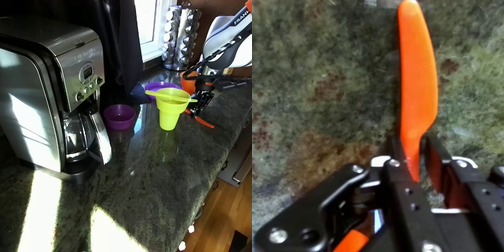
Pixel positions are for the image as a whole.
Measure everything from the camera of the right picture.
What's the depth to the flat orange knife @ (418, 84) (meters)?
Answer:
It's about 0.153 m away.
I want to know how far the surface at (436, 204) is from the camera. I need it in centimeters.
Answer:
Approximately 19.3 cm.
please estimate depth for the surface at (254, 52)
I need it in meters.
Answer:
The surface at (254, 52) sits about 0.140 m away.
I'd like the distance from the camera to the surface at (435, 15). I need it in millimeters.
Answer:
The depth is 147 mm.
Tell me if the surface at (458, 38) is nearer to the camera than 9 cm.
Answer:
no
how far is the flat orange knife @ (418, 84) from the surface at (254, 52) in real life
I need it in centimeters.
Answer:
approx 9.5 cm
